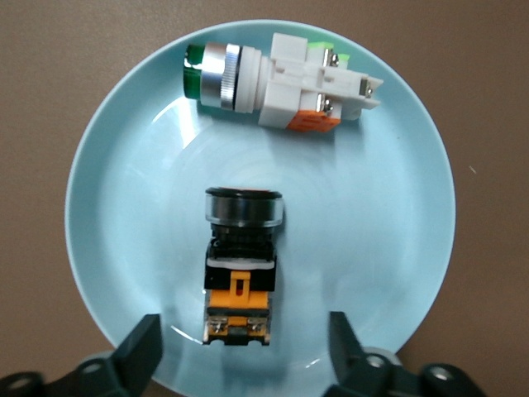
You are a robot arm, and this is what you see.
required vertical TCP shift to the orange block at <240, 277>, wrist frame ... Up by 1.3in
